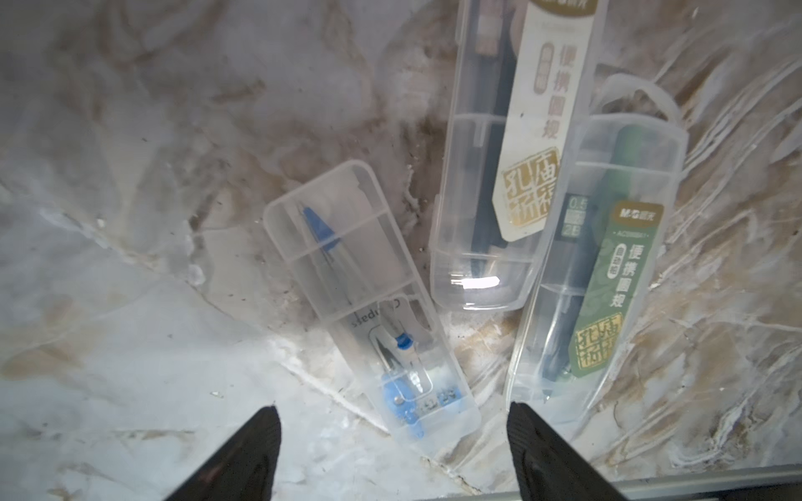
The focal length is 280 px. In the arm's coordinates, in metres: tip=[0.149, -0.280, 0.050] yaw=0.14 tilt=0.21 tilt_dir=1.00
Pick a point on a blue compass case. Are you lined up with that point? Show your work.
Blue compass case: at (365, 299)
Going straight down, the gripper lands at: (385, 346)
Gap right in the image ≈ -0.008 m
Gap up in the image ≈ 0.022 m
Image right, in the arm's axes = (cos(yaw), sin(yaw)) = (cos(0.14), sin(0.14)) = (0.990, 0.140)
Image up, in the arm's axes = (-sin(yaw), cos(yaw)) = (-0.140, 0.990)
Move = gap right × image right + gap up × image up = -0.008 × (0.990, 0.140) + 0.022 × (-0.140, 0.990) = (-0.011, 0.021) m
New position = tip + move = (0.149, -0.280) + (-0.011, 0.021) = (0.138, -0.259) m
Length of the move = √((-0.011)² + 0.021²) = 0.024 m
Lined up (within 0.02 m)? 0.024 ≥ 0.02, so no
